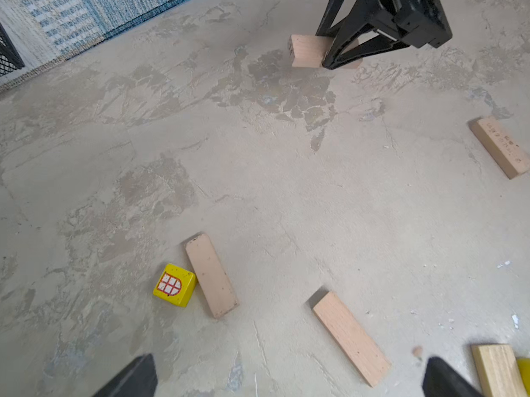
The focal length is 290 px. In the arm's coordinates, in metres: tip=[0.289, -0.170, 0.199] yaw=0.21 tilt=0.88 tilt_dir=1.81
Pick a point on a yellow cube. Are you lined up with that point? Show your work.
Yellow cube: at (174, 286)
Where the gripper would land if lowered vertically: (292, 325)
Gap right in the image ≈ -0.111 m
Gap up in the image ≈ 0.033 m
Image right, in the arm's axes = (cos(yaw), sin(yaw)) = (cos(0.21), sin(0.21)) = (0.978, 0.208)
Image up, in the arm's axes = (-sin(yaw), cos(yaw)) = (-0.208, 0.978)
Move = gap right × image right + gap up × image up = -0.111 × (0.978, 0.208) + 0.033 × (-0.208, 0.978) = (-0.115, 0.009) m
Goal = tip + move = (0.289, -0.170) + (-0.115, 0.009) = (0.174, -0.161) m
Distance to move = √((-0.115)² + 0.009²) = 0.115 m
Lined up (within 0.02 m)? 0.115 ≥ 0.02, so no
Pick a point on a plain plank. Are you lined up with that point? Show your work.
Plain plank: at (211, 275)
Where the gripper would land if lowered vertically: (292, 325)
Gap right in the image ≈ -0.078 m
Gap up in the image ≈ 0.042 m
Image right, in the arm's axes = (cos(yaw), sin(yaw)) = (cos(0.21), sin(0.21)) = (0.978, 0.208)
Image up, in the arm's axes = (-sin(yaw), cos(yaw)) = (-0.208, 0.978)
Move = gap right × image right + gap up × image up = -0.078 × (0.978, 0.208) + 0.042 × (-0.208, 0.978) = (-0.085, 0.025) m
Goal = tip + move = (0.289, -0.170) + (-0.085, 0.025) = (0.204, -0.145) m
Distance to move = √((-0.085)² + 0.025²) = 0.089 m
Lined up (within 0.02 m)? 0.089 ≥ 0.02, so no
